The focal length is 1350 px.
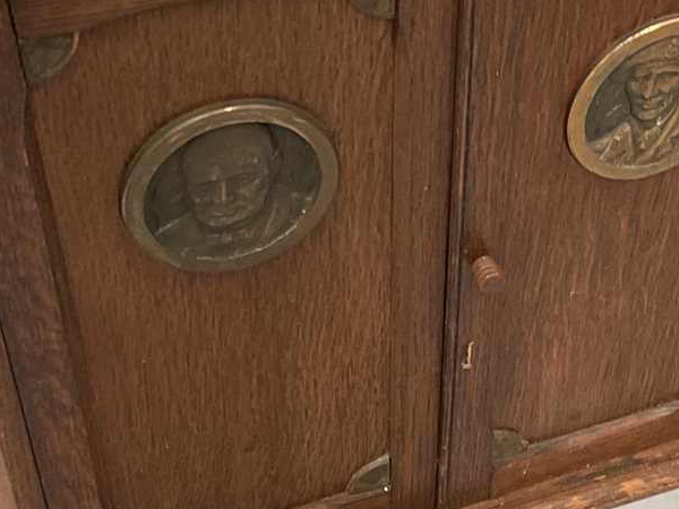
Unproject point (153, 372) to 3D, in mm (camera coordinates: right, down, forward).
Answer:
(-172, 109, 1287)

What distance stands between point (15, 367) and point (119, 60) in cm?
32

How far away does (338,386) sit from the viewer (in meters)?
1.39

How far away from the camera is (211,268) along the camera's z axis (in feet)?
3.93

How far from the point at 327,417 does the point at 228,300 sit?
226 mm

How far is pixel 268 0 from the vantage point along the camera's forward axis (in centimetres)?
104

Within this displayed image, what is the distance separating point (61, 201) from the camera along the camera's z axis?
3.67ft

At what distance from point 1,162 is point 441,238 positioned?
16.7 inches

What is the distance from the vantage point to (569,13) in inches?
44.7

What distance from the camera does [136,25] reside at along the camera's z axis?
102 cm

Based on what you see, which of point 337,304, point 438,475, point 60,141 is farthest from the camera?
point 438,475

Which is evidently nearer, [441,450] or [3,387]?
[3,387]

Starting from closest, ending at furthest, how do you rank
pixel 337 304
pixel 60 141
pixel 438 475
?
pixel 60 141, pixel 337 304, pixel 438 475

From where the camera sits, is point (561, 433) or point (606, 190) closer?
point (606, 190)

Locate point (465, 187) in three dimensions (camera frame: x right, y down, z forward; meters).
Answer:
(0.12, -0.06, 1.23)

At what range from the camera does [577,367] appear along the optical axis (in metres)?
1.49

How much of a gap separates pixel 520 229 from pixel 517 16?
0.85ft

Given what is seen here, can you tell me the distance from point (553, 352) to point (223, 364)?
369 mm

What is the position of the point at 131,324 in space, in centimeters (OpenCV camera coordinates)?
(-18, 6, 124)

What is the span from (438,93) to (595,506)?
0.66 metres

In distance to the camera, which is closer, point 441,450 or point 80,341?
point 80,341

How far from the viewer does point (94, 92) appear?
3.45ft

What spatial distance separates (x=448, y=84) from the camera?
1.15 meters
